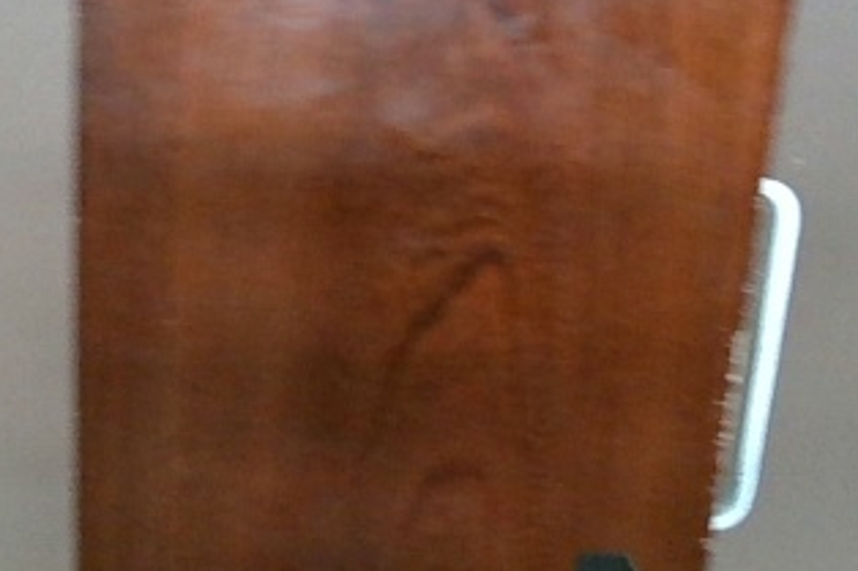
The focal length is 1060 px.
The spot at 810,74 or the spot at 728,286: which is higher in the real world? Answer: The spot at 728,286 is higher.
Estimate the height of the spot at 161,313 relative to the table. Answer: It's 209 mm up.
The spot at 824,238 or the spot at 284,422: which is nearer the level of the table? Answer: It's the spot at 824,238.
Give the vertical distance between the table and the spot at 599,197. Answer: It's 209 mm up.
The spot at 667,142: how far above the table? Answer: Its height is 210 mm.
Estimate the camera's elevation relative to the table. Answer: It's 593 mm up.
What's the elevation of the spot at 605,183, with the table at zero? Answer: It's 209 mm up.
